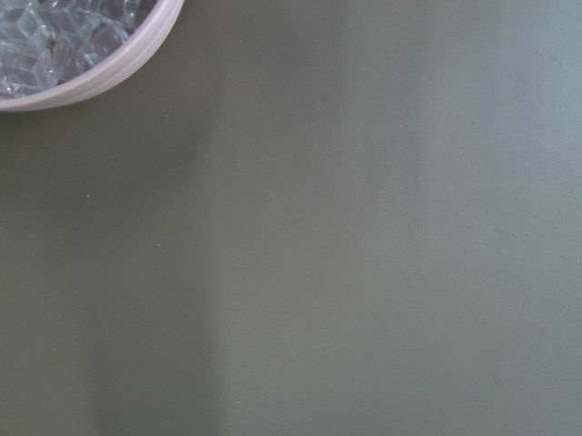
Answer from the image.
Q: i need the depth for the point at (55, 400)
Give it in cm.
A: 28.8 cm.
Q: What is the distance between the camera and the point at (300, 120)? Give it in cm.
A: 28.5 cm.
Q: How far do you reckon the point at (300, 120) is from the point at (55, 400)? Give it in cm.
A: 25.5 cm.
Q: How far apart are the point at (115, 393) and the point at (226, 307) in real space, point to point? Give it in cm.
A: 9.7 cm.
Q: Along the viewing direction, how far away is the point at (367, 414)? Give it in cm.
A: 29.5 cm.
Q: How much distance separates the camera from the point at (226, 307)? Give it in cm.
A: 28.9 cm.
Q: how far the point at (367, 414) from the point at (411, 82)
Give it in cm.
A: 23.2 cm.
